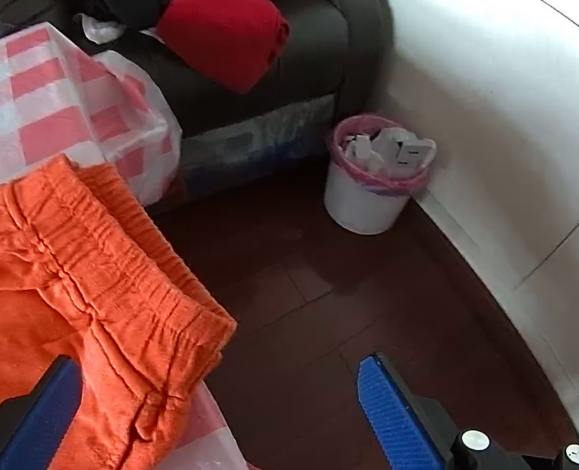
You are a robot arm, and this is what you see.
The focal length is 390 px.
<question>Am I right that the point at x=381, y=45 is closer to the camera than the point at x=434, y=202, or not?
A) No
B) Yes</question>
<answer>B) Yes</answer>
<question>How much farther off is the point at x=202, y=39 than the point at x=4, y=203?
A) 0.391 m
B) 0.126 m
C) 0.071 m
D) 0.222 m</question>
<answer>A) 0.391 m</answer>
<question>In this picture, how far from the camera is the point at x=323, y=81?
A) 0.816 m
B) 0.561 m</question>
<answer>A) 0.816 m</answer>
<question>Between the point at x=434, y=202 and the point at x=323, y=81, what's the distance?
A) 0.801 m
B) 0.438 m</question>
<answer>B) 0.438 m</answer>
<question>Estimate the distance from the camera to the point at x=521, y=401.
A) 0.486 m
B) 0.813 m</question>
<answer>B) 0.813 m</answer>
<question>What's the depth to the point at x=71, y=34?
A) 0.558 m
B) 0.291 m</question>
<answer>A) 0.558 m</answer>
